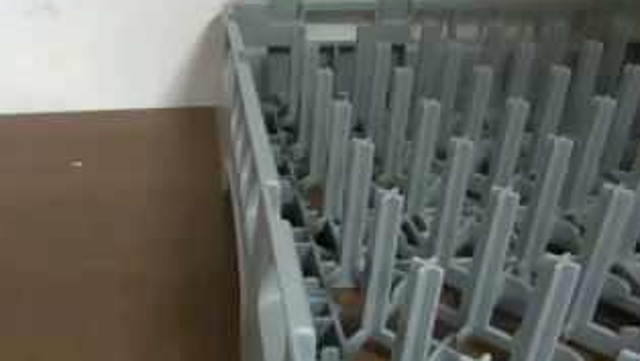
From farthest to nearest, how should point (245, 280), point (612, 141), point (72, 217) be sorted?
1. point (612, 141)
2. point (72, 217)
3. point (245, 280)

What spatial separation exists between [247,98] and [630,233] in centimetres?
23.9

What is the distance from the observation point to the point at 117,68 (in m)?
0.58

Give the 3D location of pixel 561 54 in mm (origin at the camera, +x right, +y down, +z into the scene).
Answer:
(200, -107, 602)

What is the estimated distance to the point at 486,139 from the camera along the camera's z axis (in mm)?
581

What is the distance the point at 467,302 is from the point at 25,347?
0.23 metres

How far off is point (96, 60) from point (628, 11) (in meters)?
0.46

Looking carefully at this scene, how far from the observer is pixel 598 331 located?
371mm

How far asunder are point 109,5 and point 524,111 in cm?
34.3

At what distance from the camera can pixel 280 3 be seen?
1.862ft

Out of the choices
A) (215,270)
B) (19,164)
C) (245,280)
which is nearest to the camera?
(245,280)

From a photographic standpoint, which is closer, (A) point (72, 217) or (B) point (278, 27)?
(A) point (72, 217)

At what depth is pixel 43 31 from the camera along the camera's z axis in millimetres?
547

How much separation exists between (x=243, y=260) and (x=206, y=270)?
78mm

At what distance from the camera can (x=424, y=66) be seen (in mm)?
609

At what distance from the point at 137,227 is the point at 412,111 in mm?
282

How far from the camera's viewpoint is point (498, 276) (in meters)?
0.35

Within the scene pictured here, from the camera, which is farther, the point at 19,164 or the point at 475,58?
the point at 475,58

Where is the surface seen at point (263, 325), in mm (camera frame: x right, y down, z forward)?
(-22, 55, 254)

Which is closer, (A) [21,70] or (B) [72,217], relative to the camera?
(B) [72,217]

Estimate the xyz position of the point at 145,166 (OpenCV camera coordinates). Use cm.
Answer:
(-13.9, -1.1, 51.0)

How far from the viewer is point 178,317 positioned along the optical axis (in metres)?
0.36

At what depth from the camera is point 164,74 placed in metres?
0.59
